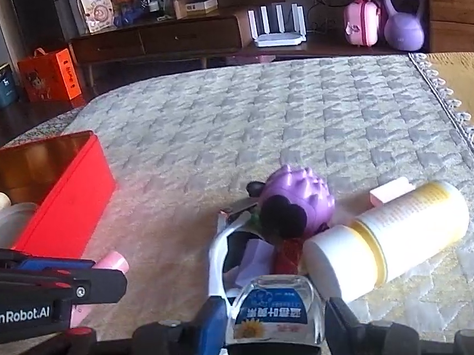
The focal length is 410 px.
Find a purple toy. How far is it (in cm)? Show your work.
Location: (296, 203)
Opposite edges: (259, 201), (334, 201)
Size in pixels = 334 - 259 = 75 px
Actual size ≈ 5.1 cm
Distance from the camera = focal length · actual size / size in pixels = 410 · 5.1 / 75 = 27.9 cm
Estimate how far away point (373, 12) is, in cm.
151.1
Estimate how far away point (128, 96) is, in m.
0.56
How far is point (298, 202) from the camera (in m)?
0.27
